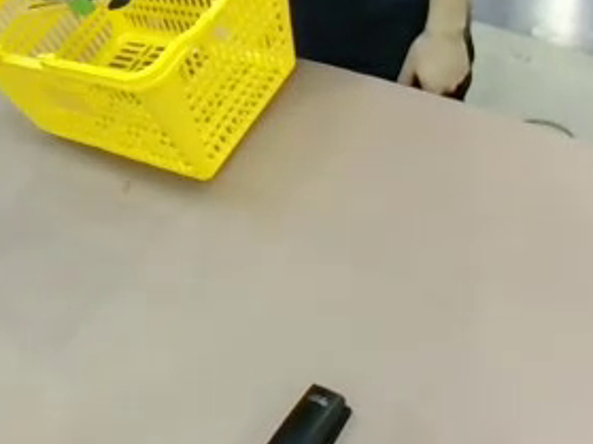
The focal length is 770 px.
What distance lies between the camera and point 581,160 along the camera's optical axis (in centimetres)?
70.5

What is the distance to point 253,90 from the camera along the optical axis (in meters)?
0.795

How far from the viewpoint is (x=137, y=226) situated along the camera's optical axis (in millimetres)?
797

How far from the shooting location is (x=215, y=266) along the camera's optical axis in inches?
29.04

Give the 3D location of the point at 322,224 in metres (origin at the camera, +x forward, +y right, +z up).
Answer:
(0.737, 0.025, -0.002)

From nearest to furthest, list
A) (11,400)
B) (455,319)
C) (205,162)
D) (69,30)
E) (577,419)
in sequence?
(577,419)
(455,319)
(11,400)
(205,162)
(69,30)

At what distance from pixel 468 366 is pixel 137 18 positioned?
630 millimetres

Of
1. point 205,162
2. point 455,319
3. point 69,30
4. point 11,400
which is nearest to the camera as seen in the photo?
point 455,319

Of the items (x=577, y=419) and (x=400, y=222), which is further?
(x=400, y=222)

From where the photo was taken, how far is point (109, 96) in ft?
2.325

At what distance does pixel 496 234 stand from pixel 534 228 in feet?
0.118

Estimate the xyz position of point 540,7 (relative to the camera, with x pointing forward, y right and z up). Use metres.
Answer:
(2.256, 0.773, 0.659)

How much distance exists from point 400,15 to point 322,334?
519 millimetres

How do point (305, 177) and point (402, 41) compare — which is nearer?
point (305, 177)

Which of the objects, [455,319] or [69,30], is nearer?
[455,319]

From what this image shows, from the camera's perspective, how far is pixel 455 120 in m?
0.771

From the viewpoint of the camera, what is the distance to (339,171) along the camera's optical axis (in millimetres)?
771

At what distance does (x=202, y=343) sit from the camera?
27.15 inches

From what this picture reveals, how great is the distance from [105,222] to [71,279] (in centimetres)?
7.7

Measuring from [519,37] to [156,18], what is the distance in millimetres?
1530

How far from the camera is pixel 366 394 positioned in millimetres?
622

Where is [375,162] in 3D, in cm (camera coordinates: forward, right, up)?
(76.6, 7.9, 5.9)

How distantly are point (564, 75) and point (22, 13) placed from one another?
1626 mm
